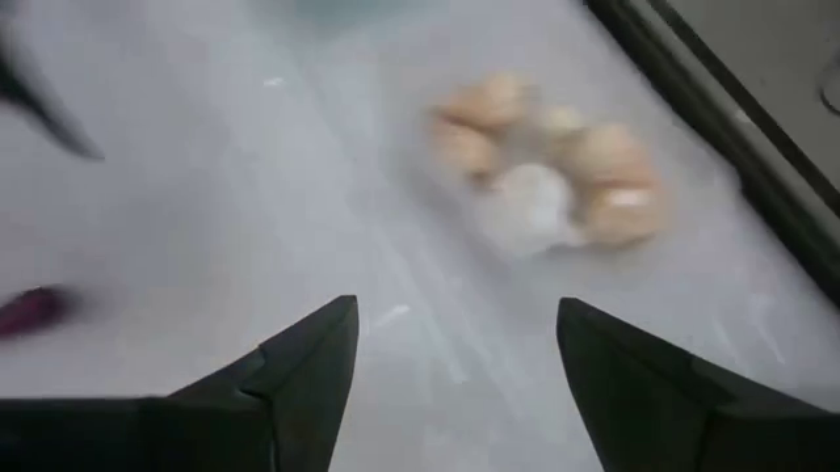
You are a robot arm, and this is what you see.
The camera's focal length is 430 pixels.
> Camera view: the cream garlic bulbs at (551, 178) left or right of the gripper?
right
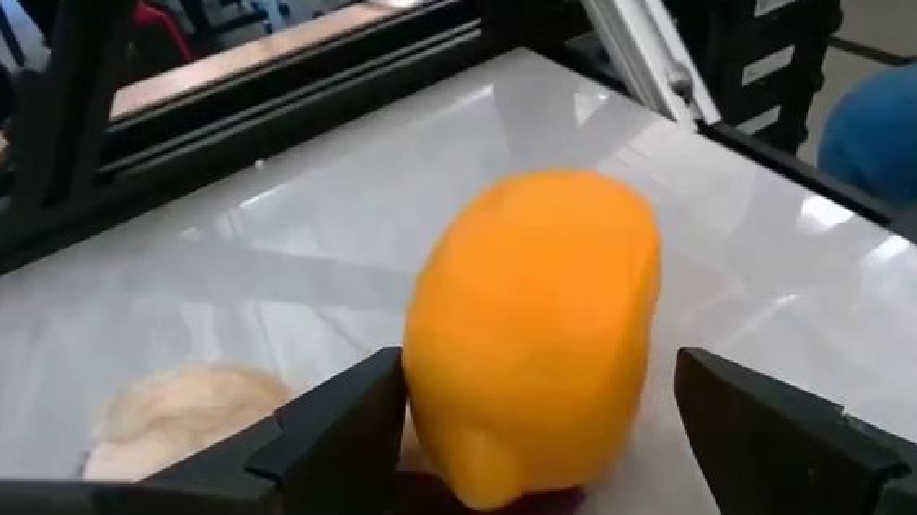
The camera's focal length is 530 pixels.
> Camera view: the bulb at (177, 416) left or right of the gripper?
left
